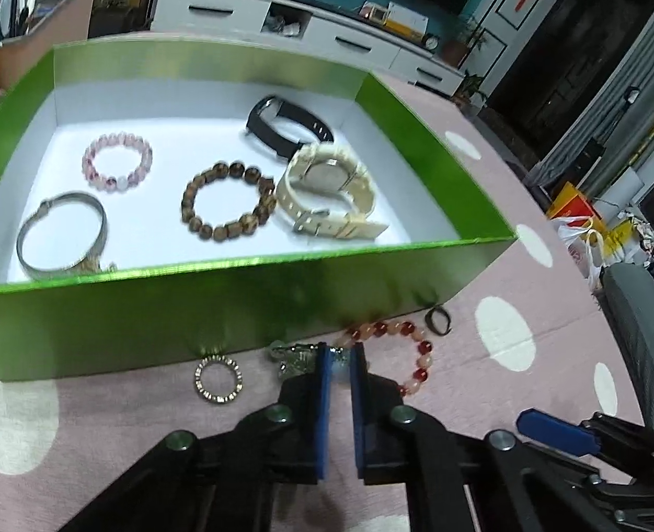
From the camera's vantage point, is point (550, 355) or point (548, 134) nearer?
point (550, 355)

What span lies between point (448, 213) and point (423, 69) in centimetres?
209.3

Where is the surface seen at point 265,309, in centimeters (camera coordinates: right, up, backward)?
(-2.2, -1.6, -11.3)

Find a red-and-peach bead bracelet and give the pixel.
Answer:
(406, 357)

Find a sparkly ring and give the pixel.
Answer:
[218, 380]

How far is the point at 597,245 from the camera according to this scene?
2.700 feet

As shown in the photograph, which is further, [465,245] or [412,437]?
[465,245]

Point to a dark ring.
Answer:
(439,321)

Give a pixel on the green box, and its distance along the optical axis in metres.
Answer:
(213, 304), 0.096 metres

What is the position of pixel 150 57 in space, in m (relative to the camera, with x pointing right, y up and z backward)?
(-0.130, 0.152, -0.171)

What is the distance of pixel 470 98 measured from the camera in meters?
2.303

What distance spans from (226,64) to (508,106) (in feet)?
10.212

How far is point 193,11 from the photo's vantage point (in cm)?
113.6

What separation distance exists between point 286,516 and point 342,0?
89.67 inches

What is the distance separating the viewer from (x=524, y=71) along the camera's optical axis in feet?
6.856

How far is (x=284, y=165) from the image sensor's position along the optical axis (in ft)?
0.778

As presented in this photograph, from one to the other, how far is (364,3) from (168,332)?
226.0cm

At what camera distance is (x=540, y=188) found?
5.899 ft

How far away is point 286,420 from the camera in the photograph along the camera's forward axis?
77mm

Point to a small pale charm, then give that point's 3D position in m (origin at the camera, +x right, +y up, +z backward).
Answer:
(294, 359), at (-0.015, -0.043, -0.142)

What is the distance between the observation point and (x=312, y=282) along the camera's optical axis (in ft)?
0.354

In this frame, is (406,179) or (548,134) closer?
(406,179)
